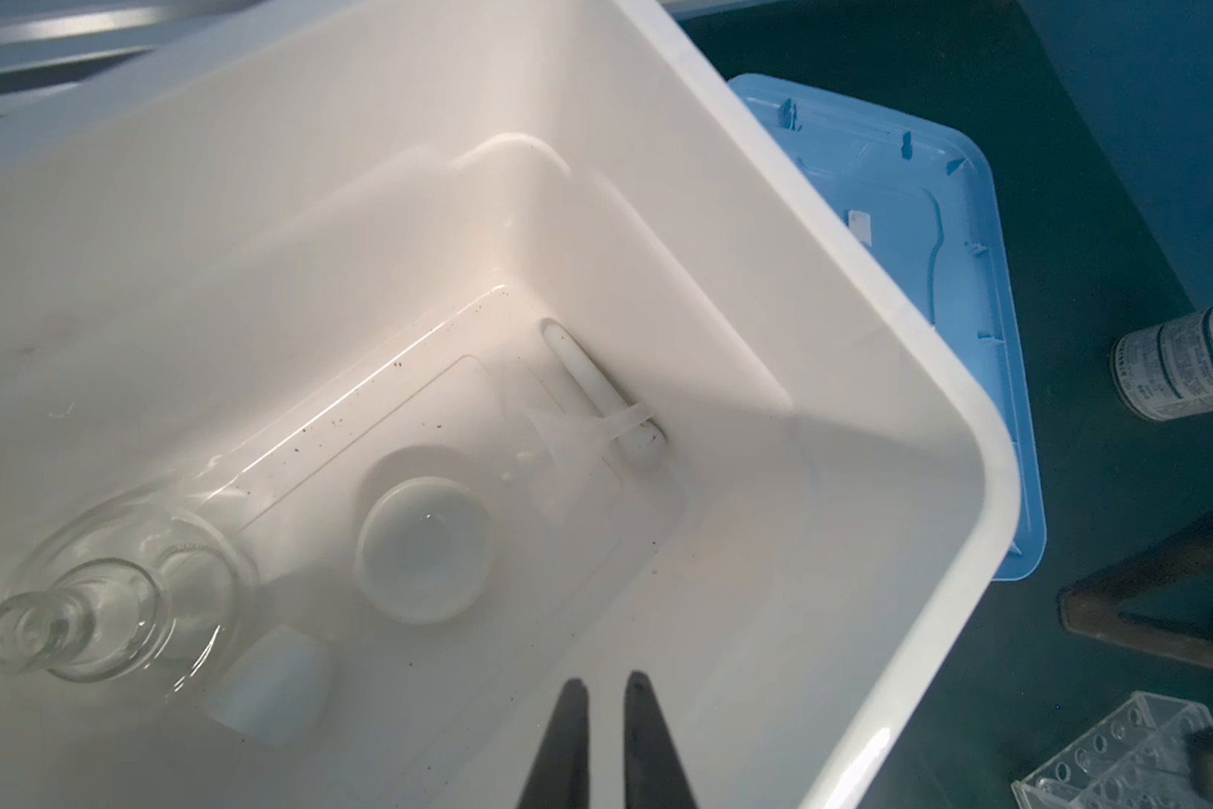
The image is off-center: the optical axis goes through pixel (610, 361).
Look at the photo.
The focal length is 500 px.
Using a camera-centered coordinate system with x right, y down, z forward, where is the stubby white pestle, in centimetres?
(-0.4, -1.1, 29.4)
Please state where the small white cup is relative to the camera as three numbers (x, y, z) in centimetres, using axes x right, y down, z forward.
(-14.3, 10.8, 21.5)
